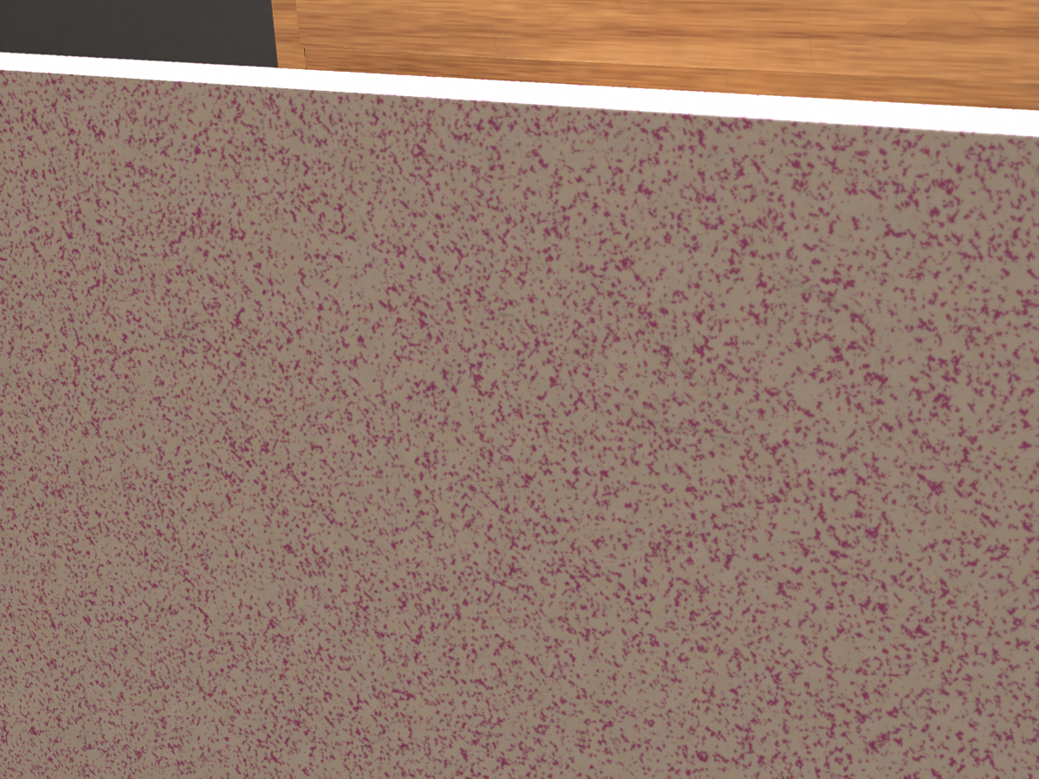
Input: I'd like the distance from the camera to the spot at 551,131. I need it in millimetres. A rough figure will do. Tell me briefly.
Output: Estimated at 342 millimetres.
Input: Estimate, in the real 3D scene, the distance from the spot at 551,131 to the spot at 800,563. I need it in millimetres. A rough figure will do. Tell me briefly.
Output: The distance is about 96 millimetres.
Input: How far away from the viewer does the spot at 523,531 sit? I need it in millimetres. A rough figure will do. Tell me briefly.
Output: The spot at 523,531 sits about 378 millimetres away.
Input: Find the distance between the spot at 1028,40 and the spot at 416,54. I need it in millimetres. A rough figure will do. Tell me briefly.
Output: My estimate is 284 millimetres.
